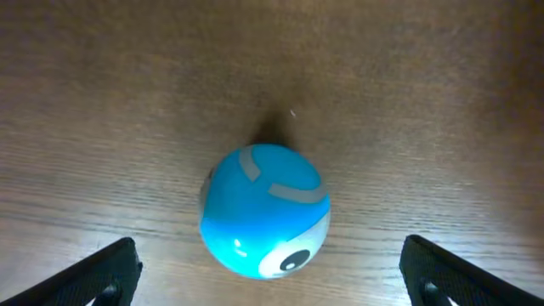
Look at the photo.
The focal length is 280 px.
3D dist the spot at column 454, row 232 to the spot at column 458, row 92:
80mm
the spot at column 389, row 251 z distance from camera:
164mm
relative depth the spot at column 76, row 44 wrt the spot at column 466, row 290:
86mm
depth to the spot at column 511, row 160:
148mm
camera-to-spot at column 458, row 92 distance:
143mm
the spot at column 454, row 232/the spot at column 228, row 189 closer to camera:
the spot at column 228, row 189
